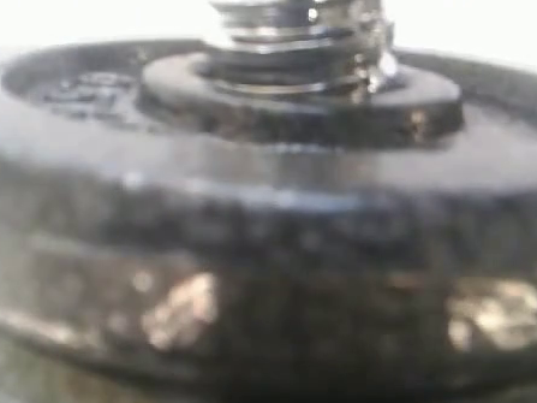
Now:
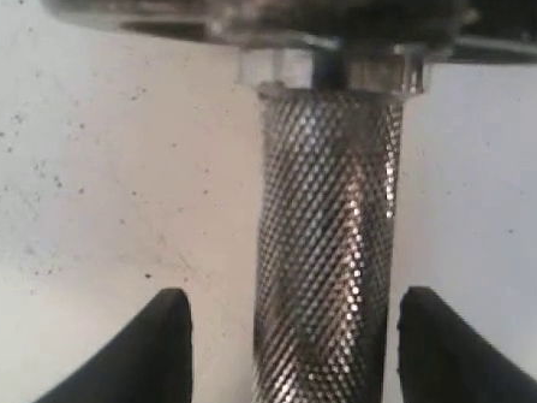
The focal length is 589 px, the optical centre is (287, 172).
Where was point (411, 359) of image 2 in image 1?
on the gripper
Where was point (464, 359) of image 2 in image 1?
on the gripper
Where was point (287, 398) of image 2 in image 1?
out of view
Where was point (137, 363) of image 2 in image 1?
on the gripper
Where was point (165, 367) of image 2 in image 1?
on the gripper
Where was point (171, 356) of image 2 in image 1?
on the gripper
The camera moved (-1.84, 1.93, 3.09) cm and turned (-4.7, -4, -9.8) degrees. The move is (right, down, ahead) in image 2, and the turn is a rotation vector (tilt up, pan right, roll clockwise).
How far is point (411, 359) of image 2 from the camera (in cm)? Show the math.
Match in image 1: it moves with the camera, so can't triangulate
Depth by eye ≈ 10.8 cm
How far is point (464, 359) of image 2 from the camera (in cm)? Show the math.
Match in image 1: it moves with the camera, so can't triangulate
Depth by eye ≈ 8.8 cm
